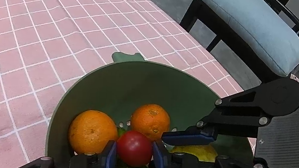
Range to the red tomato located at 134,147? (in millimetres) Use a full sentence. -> The estimated depth of the red tomato located at 134,147 from the camera is 156 millimetres.
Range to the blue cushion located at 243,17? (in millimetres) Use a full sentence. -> The estimated depth of the blue cushion located at 243,17 from the camera is 457 millimetres.
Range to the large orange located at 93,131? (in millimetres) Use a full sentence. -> The estimated depth of the large orange located at 93,131 from the camera is 164 millimetres.
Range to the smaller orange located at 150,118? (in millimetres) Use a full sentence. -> The estimated depth of the smaller orange located at 150,118 from the camera is 216 millimetres.
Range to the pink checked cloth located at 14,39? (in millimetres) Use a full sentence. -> The estimated depth of the pink checked cloth located at 14,39 from the camera is 273 millimetres.
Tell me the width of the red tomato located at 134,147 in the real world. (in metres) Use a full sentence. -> The red tomato located at 134,147 has a width of 0.031 metres.
